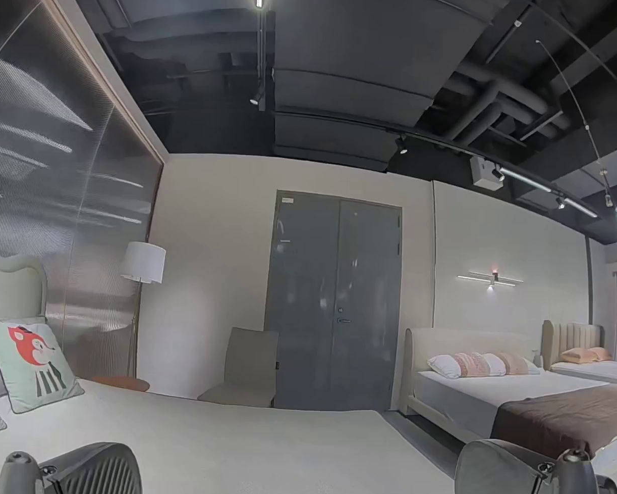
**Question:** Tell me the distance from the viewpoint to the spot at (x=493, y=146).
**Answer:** 3.65m

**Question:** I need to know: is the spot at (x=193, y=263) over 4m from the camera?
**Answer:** no

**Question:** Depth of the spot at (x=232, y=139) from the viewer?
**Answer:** 3.28m

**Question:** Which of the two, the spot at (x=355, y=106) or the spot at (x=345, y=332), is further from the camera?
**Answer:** the spot at (x=345, y=332)

